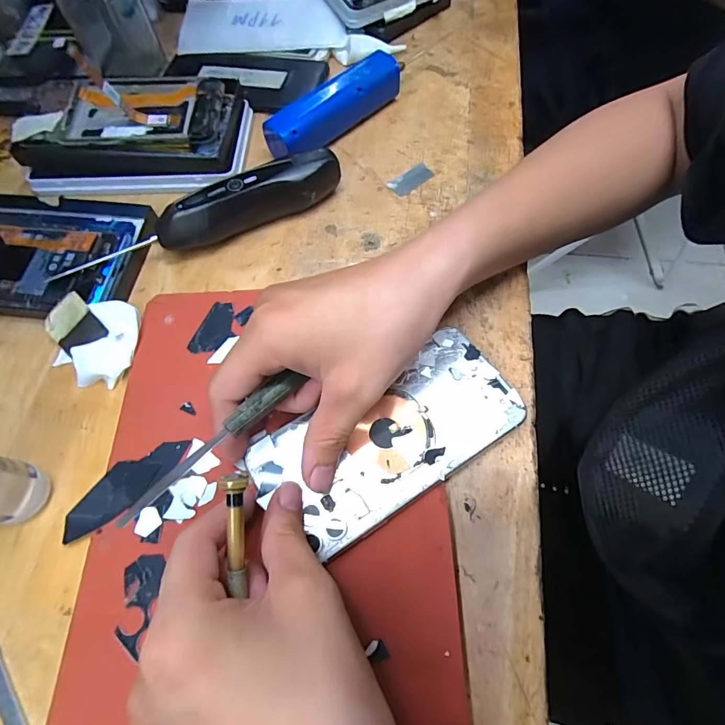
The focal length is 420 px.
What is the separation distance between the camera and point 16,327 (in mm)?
305

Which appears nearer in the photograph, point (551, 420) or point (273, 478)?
point (273, 478)

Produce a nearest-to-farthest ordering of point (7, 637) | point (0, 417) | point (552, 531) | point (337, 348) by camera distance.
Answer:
point (337, 348), point (7, 637), point (0, 417), point (552, 531)

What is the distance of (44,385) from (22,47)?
35.9cm

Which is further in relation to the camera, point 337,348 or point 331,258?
point 331,258

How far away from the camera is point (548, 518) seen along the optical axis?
0.325 metres

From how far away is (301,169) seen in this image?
311 mm

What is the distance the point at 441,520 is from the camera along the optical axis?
0.227 meters

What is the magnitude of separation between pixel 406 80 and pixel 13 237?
1.203 feet

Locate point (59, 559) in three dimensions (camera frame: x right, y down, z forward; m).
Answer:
(-0.172, 0.112, 0.237)

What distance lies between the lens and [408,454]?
23.6cm

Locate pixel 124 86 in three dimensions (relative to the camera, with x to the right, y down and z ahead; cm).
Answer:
(-20.2, -23.4, 35.4)

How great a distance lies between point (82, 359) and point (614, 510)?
0.381 metres

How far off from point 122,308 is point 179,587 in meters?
0.203

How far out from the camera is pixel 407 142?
36.4 centimetres

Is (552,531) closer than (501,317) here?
No

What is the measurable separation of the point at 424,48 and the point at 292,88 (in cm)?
14.3

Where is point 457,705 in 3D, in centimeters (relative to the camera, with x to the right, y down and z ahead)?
(4.5, 16.3, 19.7)

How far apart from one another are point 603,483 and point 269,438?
247 mm

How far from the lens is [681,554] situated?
27.0cm

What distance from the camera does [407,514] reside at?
22.8 centimetres

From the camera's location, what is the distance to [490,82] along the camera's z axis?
0.392 metres

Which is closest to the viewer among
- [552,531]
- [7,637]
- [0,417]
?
[7,637]
